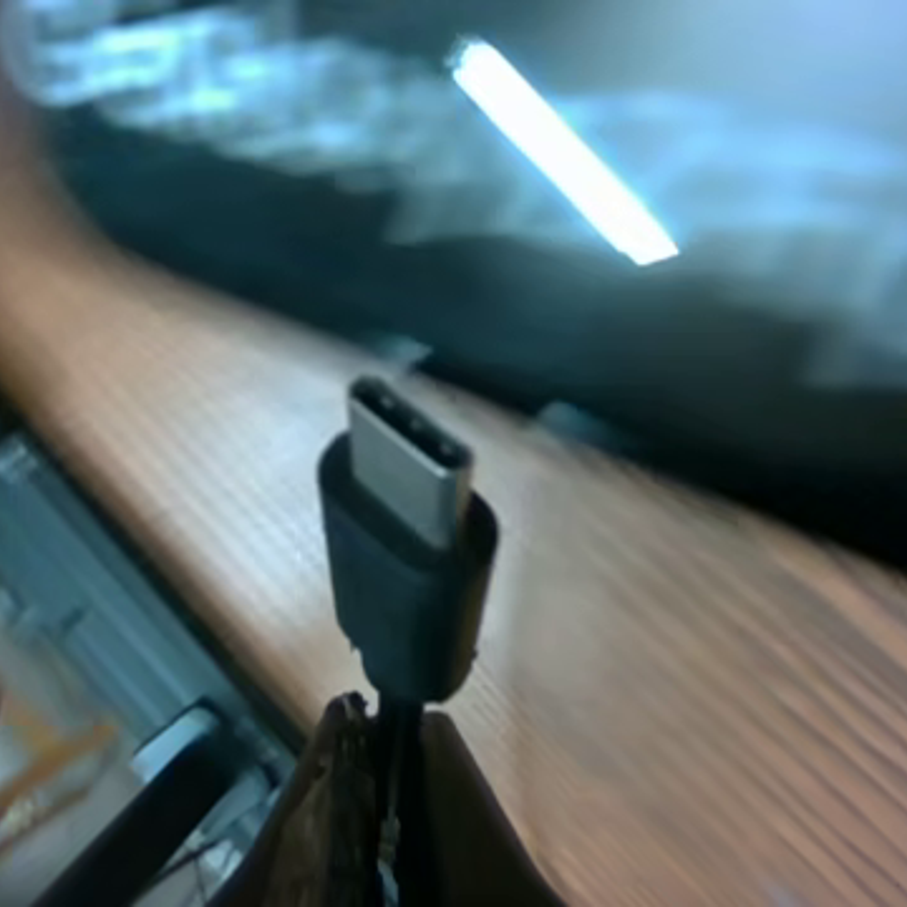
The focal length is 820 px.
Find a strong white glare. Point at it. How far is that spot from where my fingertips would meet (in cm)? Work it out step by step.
Where the fingertips would meet: at (406, 750), depth ~ 9.5 cm
Strong white glare: at (484, 74), depth ~ 23.6 cm
Forward = object depth - fingertip depth = 23.6 - 9.5 = 14.1 cm
Right of the fingertips ~ 2.2 cm
Down from the fingertips ~ -14.4 cm
Straight-line distance = sqrt(forward**2 + right**2 + down**2) = sqrt(14.1**2 + 2.2**2 + (-14.4)**2) = 20.3 cm
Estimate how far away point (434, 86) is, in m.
0.242
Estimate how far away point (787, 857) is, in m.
0.274
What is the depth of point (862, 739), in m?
0.253
